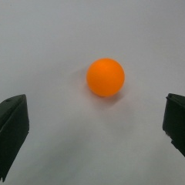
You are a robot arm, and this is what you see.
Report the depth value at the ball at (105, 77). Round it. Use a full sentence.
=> The range from the camera to the ball at (105, 77) is 16 cm.
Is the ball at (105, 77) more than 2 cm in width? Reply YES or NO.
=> YES.
